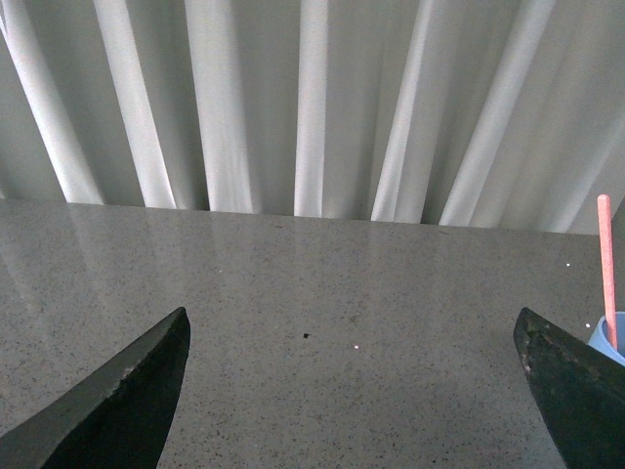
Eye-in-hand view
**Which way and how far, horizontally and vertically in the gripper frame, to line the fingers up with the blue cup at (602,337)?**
You'd move 9.4 in to the right and 6.6 in down.

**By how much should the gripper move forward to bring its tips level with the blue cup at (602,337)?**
The blue cup at (602,337): 6.5 in.

